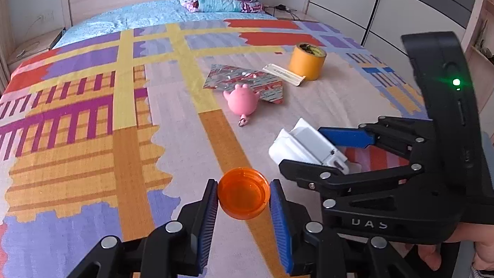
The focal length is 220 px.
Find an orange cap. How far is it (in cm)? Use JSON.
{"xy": [244, 191], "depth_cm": 12.3}
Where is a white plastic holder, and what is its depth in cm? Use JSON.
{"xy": [303, 143], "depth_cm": 18.1}
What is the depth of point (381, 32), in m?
1.438
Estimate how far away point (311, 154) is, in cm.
17.3
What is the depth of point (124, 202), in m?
0.140
